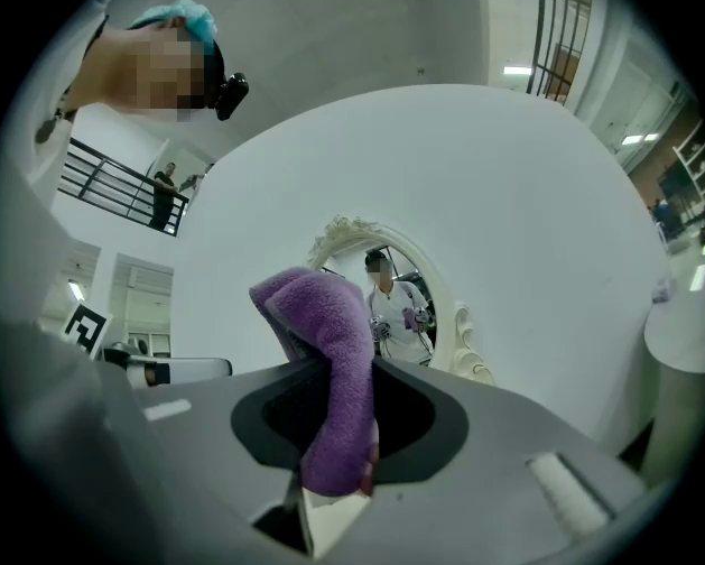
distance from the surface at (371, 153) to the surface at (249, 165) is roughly 1130 mm
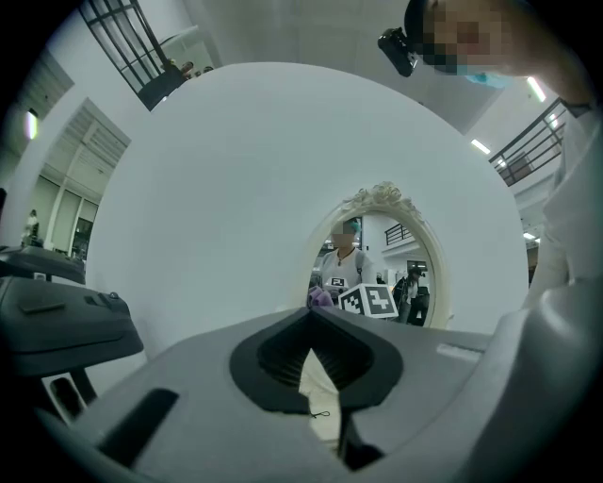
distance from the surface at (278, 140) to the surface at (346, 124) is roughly 321 mm
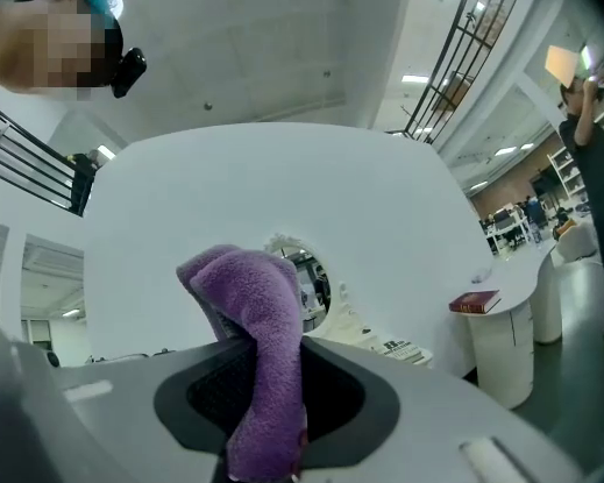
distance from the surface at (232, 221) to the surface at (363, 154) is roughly 1224 mm
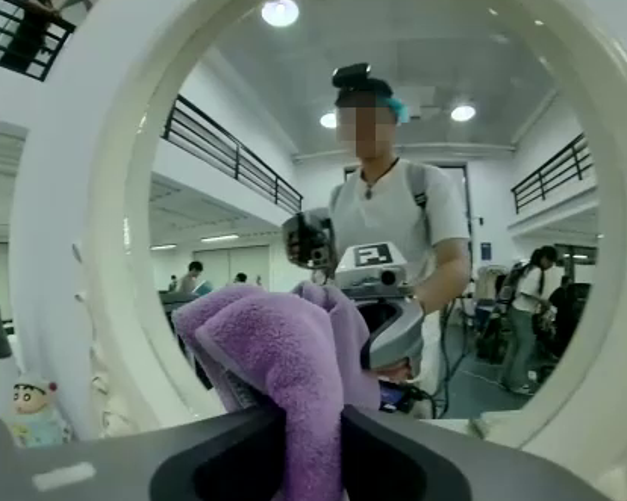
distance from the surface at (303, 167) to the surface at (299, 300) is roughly 6756 mm
